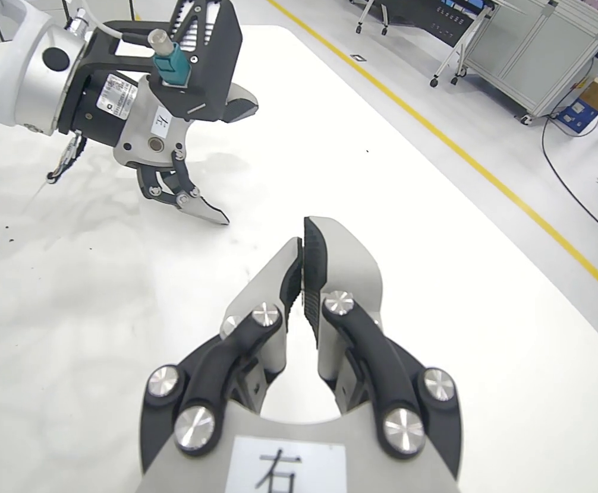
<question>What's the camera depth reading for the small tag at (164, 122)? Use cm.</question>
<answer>22.3</answer>
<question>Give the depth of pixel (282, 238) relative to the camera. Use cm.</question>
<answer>29.7</answer>
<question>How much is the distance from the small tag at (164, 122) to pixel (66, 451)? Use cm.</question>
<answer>25.0</answer>
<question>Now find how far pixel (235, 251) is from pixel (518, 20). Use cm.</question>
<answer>326.7</answer>
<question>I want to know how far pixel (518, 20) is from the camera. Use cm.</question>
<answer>215.2</answer>
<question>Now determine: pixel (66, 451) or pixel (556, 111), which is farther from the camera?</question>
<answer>pixel (556, 111)</answer>
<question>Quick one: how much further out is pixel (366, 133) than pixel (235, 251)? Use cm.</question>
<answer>15.7</answer>
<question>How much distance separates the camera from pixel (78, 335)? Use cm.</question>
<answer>21.3</answer>
